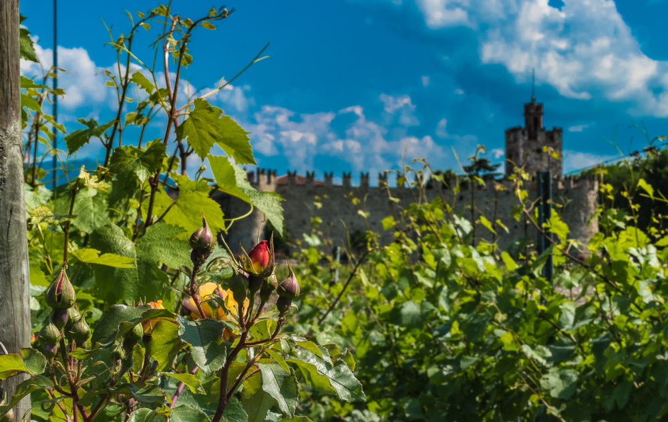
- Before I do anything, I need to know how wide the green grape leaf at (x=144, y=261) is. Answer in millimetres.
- 105 millimetres
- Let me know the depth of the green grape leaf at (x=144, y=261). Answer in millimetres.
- 652 millimetres
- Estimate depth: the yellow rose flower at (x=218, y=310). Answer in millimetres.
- 620 millimetres
